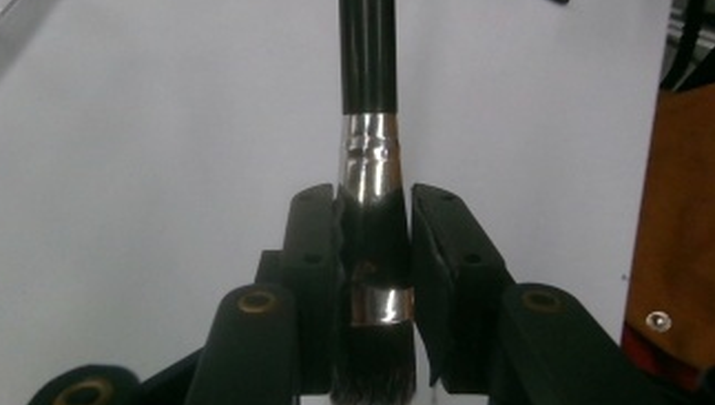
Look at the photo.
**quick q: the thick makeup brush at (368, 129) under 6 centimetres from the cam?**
no

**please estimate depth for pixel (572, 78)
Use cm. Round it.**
That's 25 centimetres.

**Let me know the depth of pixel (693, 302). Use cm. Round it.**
The depth is 26 centimetres.

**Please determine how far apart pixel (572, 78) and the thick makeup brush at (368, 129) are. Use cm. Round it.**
I get 21 centimetres.

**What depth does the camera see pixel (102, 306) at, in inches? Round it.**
7 inches or so.

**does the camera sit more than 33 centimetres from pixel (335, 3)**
no

